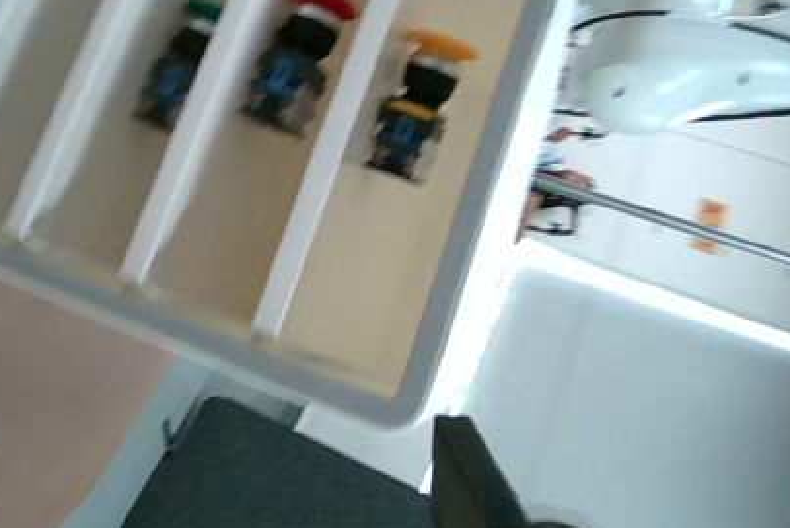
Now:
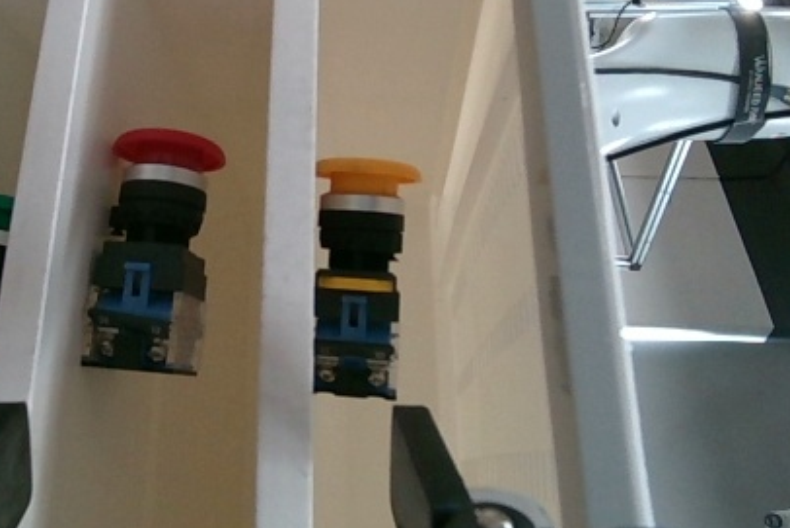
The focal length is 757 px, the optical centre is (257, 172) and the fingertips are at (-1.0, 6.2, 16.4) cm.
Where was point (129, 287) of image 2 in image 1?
[276, 73]
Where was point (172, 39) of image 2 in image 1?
out of view
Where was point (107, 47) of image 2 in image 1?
out of view
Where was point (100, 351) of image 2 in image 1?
[251, 106]
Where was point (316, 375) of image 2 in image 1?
[373, 156]
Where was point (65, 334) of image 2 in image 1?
[233, 88]
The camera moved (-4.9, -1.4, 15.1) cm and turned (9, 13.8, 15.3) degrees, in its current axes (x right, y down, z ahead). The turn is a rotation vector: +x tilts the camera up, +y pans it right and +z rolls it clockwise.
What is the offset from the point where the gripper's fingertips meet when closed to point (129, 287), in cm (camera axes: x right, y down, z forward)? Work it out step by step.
In image 1: (276, 73)
Lens distortion: small
Corrected for the turn = (276, 73) rotated by (-9, -13.8, -15.3) degrees = (82, 214)
Shift in y = 214 - 287 = -73 px
Pixels from centre = 214 - 172 = 42 px
Depth = (focal length × move down - pixels from centre × move ahead) / shift = (757 × (-1.4) - 42 × 15.1) / (-73) = (-1059.8 - 634.2) / (-73) = -1694 / (-73) = 23.2 cm
Right of the camera = (x - centre x) × depth / focal length = (129 - 257) × 23.2 / 757 = -3.9 cm
Down from the camera = (y - centre y) × depth / focal length = (287 - 172) × 23.2 / 757 = 3.5 cm
From the fingertips = (right, down, depth) - fingertips = (-3.9, 3.5, 23.2) - (-1.0, 6.2, 16.4) = (-2.9, -2.7, 6.8) cm
Between the fingers? no
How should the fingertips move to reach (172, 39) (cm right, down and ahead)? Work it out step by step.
In image 1: out of view, so can't triangulate
Depth by eye ≈ 30.5 cm
Right of the camera = (x - centre x) × depth / focal length = (172 - 257) × 30.5 / 757 = -3.4 cm
Down from the camera = (y - centre y) × depth / focal length = (39 - 172) × 30.5 / 757 = -5.4 cm
From the fingertips = (right, down, depth) - fingertips = (-3.4, -5.4, 30.5) - (-1.0, 6.2, 16.4) = (-2.4, -11.6, 14.1) cm
Between the fingers? no
